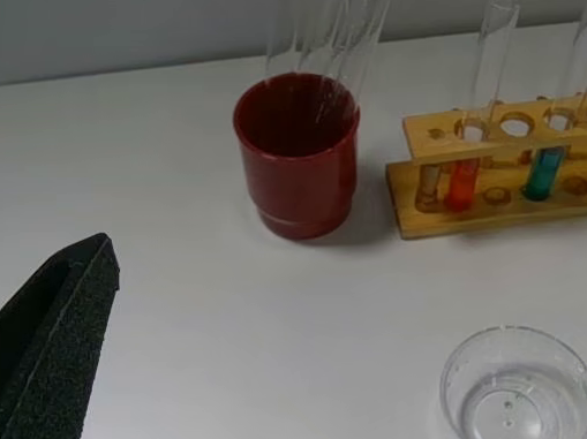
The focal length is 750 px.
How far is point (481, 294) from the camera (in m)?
0.501
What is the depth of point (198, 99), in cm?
61.5
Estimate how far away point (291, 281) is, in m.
0.511
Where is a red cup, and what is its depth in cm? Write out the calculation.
Pixel: (298, 114)
Edge pixels: (286, 74), (322, 234)
Size in pixels = √((322 − 286)² + (234 − 74)²) = 164 px
Actual size ≈ 11.0 cm
Depth = focal length × actual size / size in pixels = 750 × 11.0 / 164 = 50.3 cm
